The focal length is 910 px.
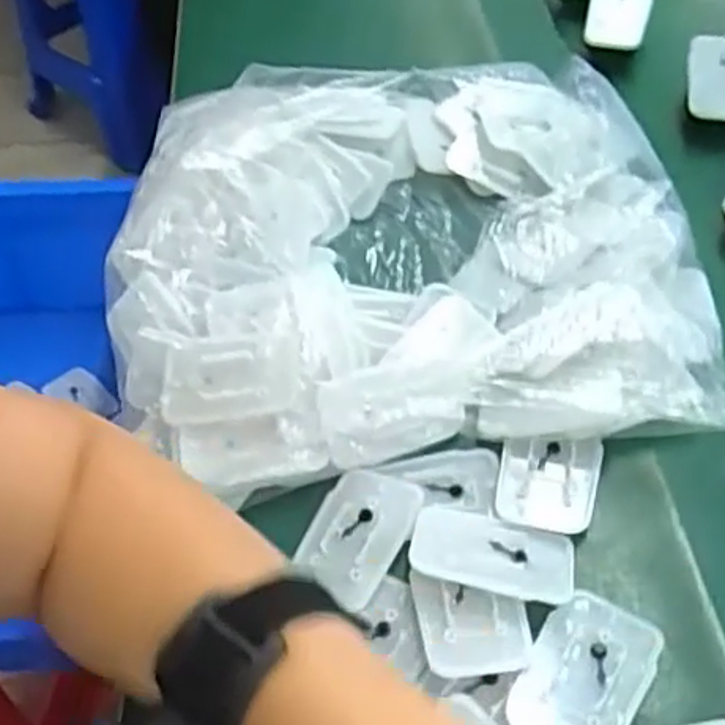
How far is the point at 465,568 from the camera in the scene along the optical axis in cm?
38.4

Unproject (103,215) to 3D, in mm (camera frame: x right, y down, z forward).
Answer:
(-218, -124, 769)

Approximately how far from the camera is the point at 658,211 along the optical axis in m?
0.501

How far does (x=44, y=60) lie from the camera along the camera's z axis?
5.337ft

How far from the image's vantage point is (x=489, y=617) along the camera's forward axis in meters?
0.376

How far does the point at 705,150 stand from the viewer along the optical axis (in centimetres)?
59.1

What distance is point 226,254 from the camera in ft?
1.625

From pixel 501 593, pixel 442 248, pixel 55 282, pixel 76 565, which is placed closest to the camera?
pixel 76 565

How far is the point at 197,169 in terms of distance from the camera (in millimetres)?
507

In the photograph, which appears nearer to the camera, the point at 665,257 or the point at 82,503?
the point at 82,503

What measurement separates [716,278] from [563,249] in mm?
141

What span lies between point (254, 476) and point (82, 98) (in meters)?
1.388

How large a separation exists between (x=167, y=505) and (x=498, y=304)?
0.708 ft

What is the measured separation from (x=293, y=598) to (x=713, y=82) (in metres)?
0.460

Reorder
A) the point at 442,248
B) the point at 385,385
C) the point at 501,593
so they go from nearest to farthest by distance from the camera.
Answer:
1. the point at 501,593
2. the point at 385,385
3. the point at 442,248

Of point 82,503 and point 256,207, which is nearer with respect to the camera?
point 82,503

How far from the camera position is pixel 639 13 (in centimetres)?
64.4

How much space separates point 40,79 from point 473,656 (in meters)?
1.589

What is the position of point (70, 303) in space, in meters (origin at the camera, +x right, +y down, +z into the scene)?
(-0.259, -0.052, 0.809)

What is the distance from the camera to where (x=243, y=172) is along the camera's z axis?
515 millimetres

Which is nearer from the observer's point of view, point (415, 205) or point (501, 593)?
point (501, 593)

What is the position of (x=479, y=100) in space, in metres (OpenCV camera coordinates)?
(0.071, -0.159, 0.552)

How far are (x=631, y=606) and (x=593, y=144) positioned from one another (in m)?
0.273
